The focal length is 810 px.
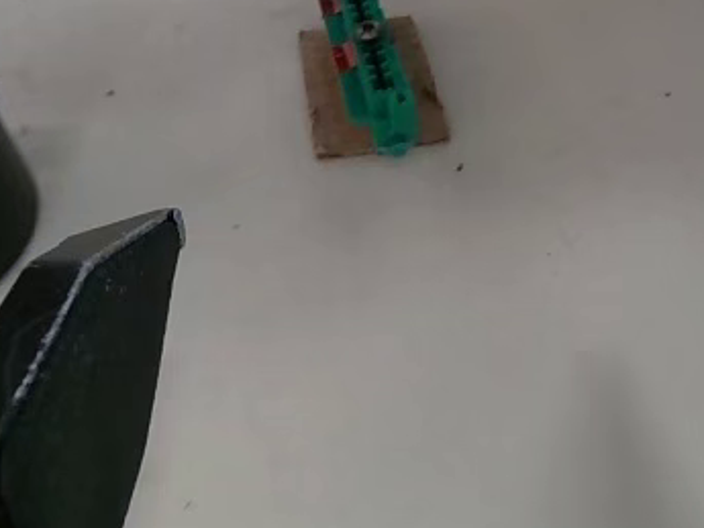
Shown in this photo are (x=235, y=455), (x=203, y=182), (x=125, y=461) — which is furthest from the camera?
(x=203, y=182)

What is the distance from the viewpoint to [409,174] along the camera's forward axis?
0.524ft

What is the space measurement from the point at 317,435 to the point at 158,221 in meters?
0.051

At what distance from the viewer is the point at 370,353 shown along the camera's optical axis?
137mm

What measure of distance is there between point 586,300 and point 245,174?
0.071 metres

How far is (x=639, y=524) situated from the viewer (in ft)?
0.386

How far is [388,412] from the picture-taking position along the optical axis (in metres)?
0.131

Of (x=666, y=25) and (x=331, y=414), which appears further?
(x=666, y=25)

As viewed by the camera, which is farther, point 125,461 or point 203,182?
point 203,182

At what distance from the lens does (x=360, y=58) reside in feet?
0.525

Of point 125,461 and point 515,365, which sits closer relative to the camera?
point 125,461

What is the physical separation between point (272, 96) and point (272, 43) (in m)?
0.018

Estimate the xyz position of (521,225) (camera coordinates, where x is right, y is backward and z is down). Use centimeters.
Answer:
(3.2, -15.0, -0.7)

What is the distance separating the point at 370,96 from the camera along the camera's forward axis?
15.3cm

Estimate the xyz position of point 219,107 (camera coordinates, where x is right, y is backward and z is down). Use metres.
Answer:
(-0.029, -0.175, -0.034)

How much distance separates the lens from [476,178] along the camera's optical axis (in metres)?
0.158

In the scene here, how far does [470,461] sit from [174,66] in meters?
0.112

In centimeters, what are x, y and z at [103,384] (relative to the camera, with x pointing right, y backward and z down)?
(-2.3, -7.8, 1.1)

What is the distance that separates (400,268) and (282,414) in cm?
3.4

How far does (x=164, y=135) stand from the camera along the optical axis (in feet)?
0.562

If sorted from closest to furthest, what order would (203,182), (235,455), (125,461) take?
(125,461)
(235,455)
(203,182)

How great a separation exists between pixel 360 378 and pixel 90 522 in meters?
0.066

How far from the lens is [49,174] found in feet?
0.550
